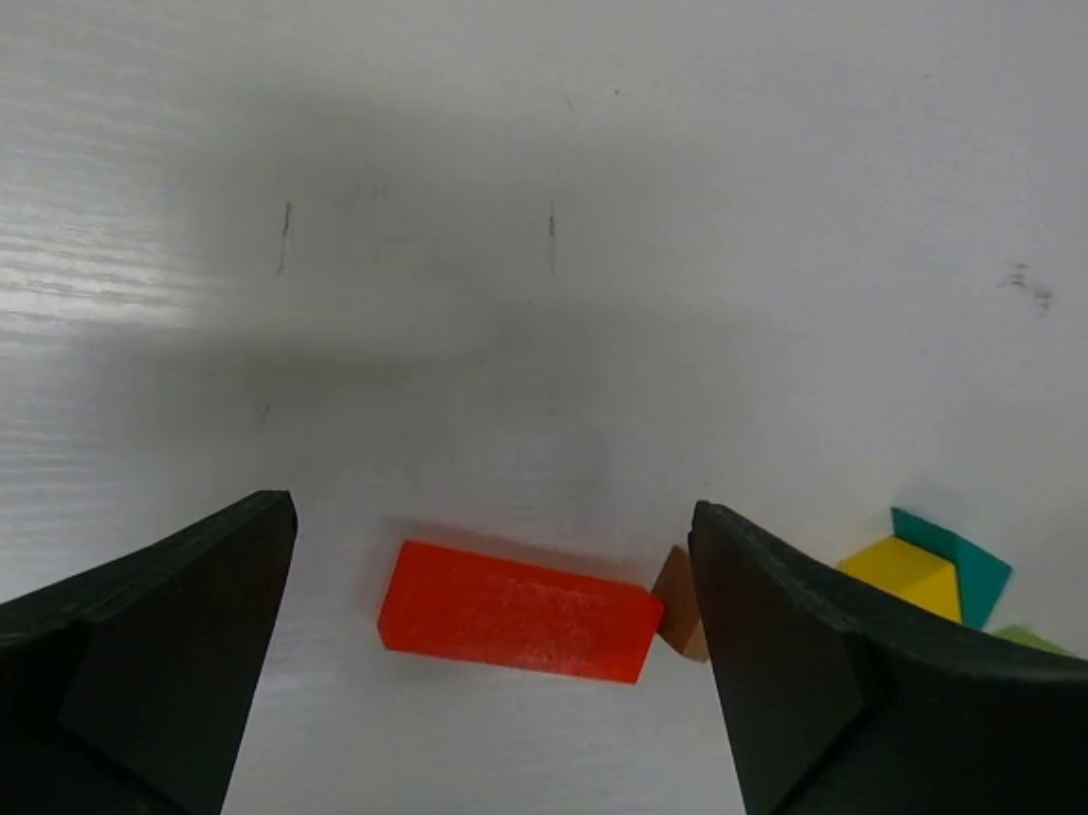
Q: After a 90-degree counterclockwise rotation of the image, is the red bar block at (455,604) positioned above or below the teal peaked block at (983,574)?
A: below
Q: To approach the teal peaked block at (983,574) from the side facing the red bar block at (455,604), do I come in from the right or left, in the camera view?
A: left
